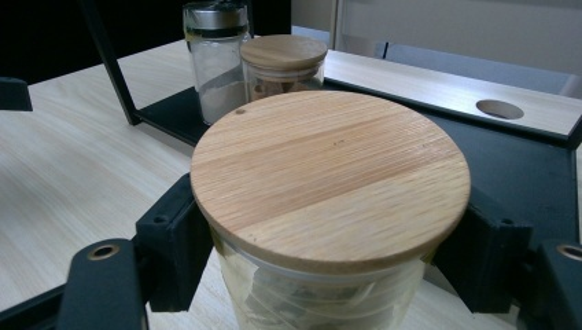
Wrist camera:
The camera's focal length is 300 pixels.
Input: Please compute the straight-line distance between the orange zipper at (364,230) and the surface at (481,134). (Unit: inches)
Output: I don't see the orange zipper anywhere in the frame.
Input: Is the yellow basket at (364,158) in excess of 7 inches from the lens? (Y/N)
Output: I can't spot any yellow basket.
